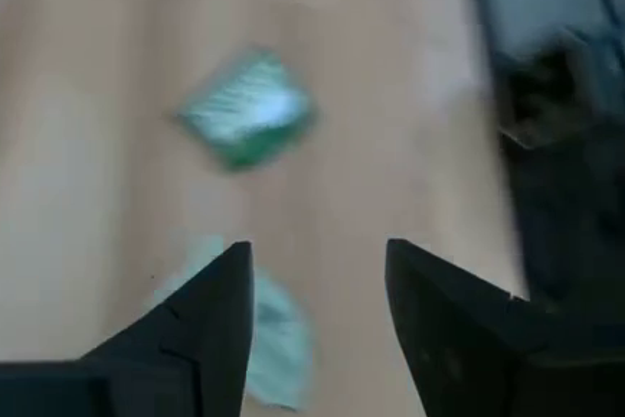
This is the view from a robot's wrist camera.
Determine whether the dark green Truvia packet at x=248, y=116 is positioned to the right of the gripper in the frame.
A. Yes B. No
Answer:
B
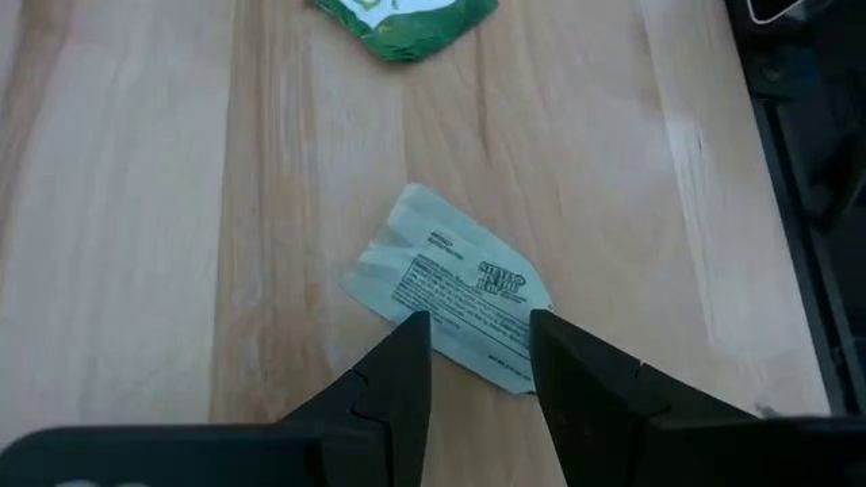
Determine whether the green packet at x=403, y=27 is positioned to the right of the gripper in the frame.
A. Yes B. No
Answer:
B
